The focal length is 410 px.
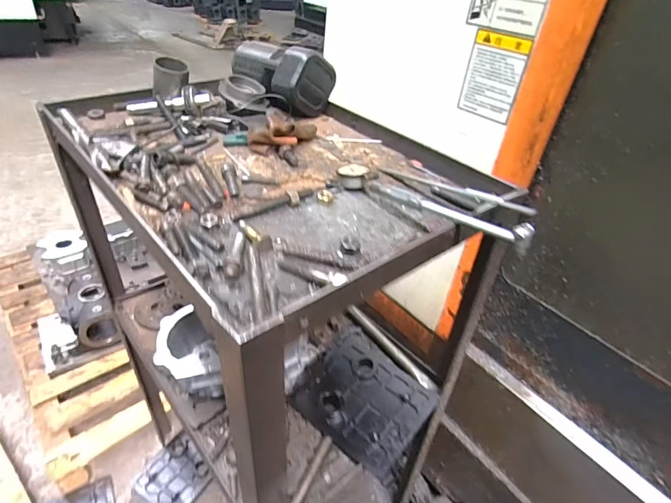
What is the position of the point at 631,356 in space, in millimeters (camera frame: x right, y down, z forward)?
(537, 192, 745)

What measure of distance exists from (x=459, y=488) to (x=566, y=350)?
54.7 centimetres

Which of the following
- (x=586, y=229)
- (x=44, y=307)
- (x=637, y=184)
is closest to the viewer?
(x=637, y=184)

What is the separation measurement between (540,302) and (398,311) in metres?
0.376

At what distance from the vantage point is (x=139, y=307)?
1.007 m

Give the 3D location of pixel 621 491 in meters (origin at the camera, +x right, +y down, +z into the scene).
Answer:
(0.550, 0.462, 0.788)

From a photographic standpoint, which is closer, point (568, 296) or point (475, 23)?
point (475, 23)

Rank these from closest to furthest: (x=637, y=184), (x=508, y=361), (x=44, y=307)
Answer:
(x=637, y=184)
(x=508, y=361)
(x=44, y=307)

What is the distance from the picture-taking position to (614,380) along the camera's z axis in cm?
78.2

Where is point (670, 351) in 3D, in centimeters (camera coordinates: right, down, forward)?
(56.7, 17.0, 69.4)

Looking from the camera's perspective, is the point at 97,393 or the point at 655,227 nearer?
the point at 655,227

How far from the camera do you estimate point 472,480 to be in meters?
1.073

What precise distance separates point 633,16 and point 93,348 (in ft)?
5.494

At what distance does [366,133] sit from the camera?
2.734 ft

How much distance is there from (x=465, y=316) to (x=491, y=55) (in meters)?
0.472

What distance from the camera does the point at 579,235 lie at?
30.03 inches

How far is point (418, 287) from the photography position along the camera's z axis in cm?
103.4

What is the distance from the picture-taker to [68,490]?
122.4 centimetres

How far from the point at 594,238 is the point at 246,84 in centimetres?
74.6

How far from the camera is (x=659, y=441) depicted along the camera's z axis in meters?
0.748

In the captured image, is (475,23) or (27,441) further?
(27,441)

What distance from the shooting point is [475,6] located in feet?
2.349

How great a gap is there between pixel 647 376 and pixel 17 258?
88.12 inches
